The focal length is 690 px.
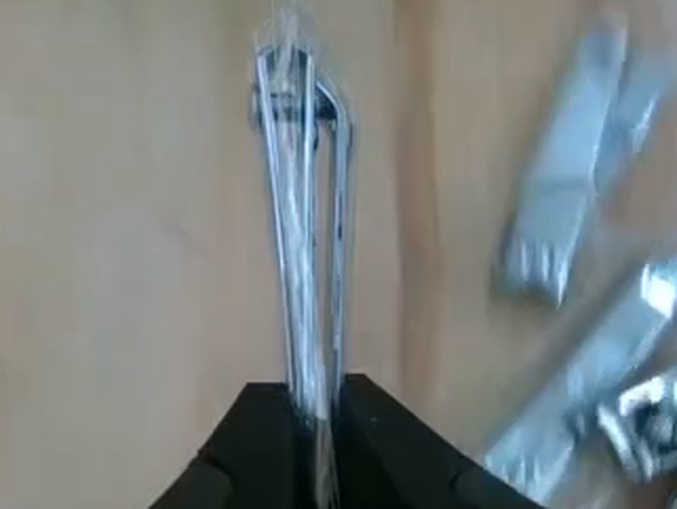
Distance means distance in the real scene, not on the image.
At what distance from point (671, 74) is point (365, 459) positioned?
0.523 feet

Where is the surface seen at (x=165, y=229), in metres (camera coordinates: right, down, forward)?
(-0.046, -0.007, 0.177)

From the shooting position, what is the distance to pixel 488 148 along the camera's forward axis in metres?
0.187

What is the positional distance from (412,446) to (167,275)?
10.8cm

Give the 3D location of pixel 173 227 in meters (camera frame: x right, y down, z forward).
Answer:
(-0.044, -0.007, 0.177)

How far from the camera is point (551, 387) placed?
0.164 metres

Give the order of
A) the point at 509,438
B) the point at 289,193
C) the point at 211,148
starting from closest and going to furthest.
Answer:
the point at 289,193 → the point at 509,438 → the point at 211,148

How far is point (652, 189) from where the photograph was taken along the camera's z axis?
0.603ft

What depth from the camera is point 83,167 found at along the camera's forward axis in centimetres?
18.2

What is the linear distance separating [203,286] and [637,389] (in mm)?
104

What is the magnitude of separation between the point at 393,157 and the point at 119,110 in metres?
0.077

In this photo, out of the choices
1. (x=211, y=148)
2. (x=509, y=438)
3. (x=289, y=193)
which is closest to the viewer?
(x=289, y=193)

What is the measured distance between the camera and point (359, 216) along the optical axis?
18.0cm

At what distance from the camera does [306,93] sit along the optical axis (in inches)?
4.47

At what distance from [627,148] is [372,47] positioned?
0.072 meters

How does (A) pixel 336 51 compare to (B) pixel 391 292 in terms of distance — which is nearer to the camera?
(B) pixel 391 292

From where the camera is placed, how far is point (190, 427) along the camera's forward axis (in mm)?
161

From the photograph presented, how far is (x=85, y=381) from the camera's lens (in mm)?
164

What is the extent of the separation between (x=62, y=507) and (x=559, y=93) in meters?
0.166

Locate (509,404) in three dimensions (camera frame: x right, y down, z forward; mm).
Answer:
(39, 35, 165)

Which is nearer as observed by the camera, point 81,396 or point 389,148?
point 81,396

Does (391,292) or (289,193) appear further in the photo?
(391,292)

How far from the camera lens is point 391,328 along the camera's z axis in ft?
0.559
